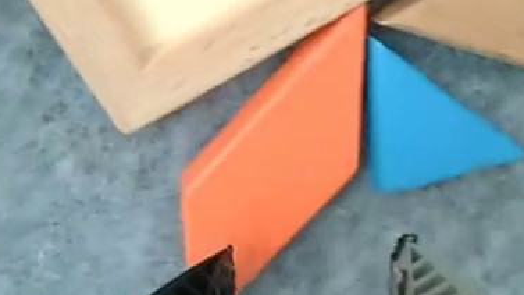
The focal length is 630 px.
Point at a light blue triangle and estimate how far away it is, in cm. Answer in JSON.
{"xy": [426, 127], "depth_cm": 12.8}
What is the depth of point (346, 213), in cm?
14.1
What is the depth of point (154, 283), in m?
0.137
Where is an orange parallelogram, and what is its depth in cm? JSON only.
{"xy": [278, 150], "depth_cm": 12.0}
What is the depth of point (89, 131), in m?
0.118
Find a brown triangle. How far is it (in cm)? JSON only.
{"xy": [485, 3], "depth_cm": 11.7}
